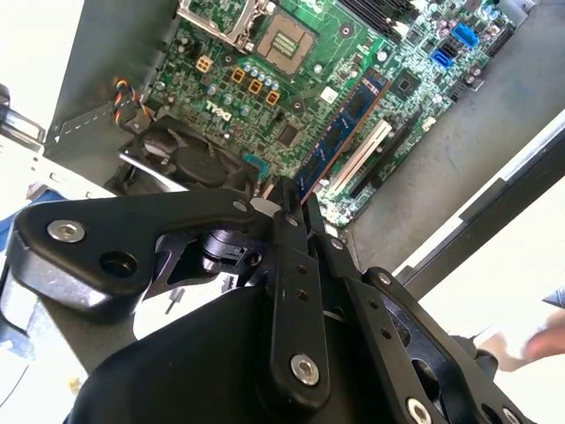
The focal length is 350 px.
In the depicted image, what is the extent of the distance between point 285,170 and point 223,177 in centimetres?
11.0

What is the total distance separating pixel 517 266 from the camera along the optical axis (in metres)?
0.43

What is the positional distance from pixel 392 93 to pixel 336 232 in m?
0.16

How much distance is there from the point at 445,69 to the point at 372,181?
0.12 m

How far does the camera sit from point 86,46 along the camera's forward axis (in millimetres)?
197

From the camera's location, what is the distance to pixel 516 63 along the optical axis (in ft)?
0.89

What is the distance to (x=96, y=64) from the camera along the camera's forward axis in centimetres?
22.0

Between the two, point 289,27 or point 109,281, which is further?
point 289,27

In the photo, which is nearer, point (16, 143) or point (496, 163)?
point (16, 143)

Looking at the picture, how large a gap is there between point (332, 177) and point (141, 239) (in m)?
0.30

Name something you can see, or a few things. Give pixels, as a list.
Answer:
- ram (349, 118)

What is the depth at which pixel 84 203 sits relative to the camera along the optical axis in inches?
3.21

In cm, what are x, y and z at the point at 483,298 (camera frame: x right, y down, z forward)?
(26.6, 11.4, 45.6)

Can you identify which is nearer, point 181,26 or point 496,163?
point 496,163

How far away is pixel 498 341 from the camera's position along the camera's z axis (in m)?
0.70

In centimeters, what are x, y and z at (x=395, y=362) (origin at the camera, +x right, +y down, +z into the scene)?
(2.4, 3.2, 7.3)

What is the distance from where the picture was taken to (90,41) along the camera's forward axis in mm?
199

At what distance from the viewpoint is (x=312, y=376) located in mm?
64
